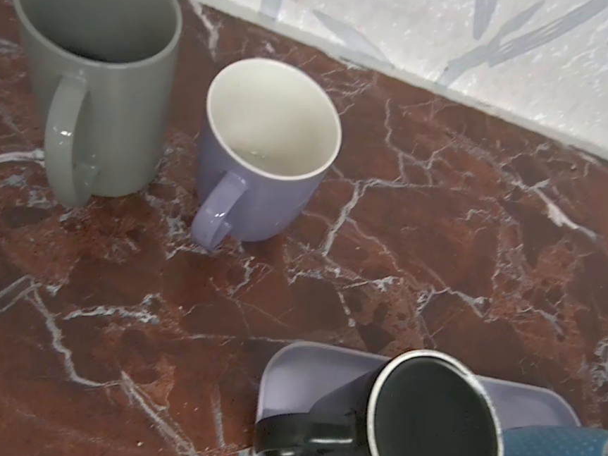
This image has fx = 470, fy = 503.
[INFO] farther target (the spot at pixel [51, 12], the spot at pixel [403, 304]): The spot at pixel [403, 304].
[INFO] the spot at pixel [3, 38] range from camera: 37 centimeters.
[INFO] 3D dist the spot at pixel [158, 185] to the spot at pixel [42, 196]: 8 centimeters.
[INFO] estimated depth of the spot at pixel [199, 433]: 28 centimeters.
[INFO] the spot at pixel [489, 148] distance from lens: 51 centimeters.
